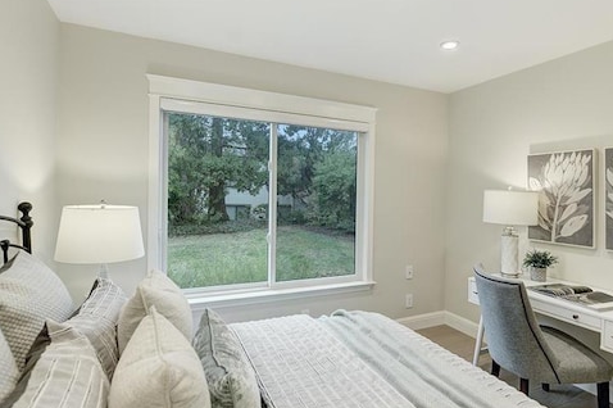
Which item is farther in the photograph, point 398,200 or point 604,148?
point 398,200

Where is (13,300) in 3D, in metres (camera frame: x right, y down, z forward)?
(-0.89, 0.30, 1.16)

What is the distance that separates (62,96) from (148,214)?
0.94m

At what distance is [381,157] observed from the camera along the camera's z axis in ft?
11.6

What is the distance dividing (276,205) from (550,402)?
253 centimetres

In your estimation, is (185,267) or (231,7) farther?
(185,267)

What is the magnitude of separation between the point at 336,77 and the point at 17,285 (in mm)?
2816

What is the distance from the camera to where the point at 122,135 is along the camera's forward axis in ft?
8.85

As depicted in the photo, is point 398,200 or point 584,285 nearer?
point 584,285

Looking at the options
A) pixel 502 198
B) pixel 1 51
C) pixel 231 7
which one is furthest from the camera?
pixel 502 198

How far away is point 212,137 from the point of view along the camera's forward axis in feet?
9.99

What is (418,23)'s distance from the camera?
2.36 meters

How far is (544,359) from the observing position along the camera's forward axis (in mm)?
1973

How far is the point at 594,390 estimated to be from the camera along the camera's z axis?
2.48 metres

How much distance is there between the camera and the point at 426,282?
12.4ft

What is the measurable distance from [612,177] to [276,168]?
8.26 feet

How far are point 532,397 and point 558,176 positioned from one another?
5.40ft

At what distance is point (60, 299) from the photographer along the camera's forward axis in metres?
1.44

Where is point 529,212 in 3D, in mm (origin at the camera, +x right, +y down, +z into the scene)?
(1702, 65, 2680)

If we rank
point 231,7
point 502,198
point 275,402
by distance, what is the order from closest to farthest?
point 275,402
point 231,7
point 502,198

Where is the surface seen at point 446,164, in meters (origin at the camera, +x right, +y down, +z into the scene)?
(1.53, -0.42, 3.87)

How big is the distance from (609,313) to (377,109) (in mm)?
2405

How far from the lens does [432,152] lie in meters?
3.80
